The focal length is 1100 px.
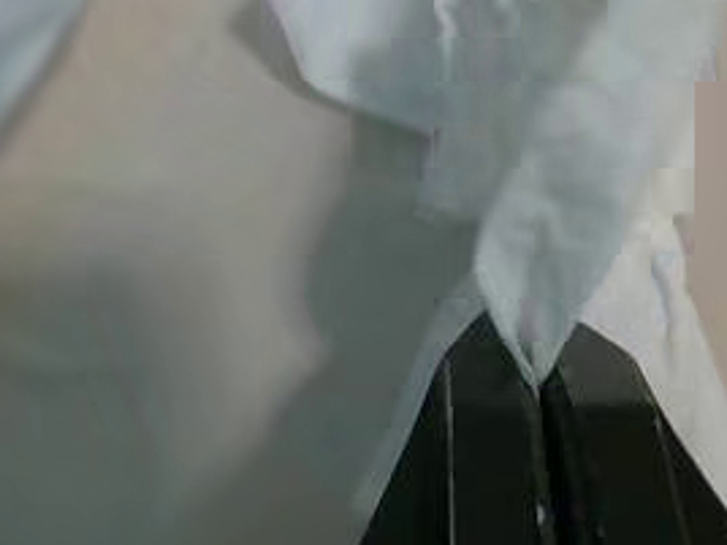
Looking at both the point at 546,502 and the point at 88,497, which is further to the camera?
the point at 88,497

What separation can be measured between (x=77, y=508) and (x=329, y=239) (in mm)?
44

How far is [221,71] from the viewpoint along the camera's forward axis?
154 millimetres

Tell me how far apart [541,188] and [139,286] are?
2.72 inches

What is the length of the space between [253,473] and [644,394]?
66 millimetres

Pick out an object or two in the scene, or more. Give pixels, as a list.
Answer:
- crumpled tissue (554,47)

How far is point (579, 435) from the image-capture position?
0.256ft

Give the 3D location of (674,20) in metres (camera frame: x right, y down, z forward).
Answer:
(0.026, -0.021, 0.091)

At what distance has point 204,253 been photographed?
0.146 meters

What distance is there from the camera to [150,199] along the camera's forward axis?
0.149 metres

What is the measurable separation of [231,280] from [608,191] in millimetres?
65

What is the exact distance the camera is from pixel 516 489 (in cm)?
7.4

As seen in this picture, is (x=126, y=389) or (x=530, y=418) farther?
(x=126, y=389)

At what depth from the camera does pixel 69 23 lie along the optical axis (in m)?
0.155

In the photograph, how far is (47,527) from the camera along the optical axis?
137mm

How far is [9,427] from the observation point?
5.51 inches

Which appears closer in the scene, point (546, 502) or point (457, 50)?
point (546, 502)

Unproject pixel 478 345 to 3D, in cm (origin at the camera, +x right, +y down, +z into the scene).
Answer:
(0.9, 0.6, 8.7)
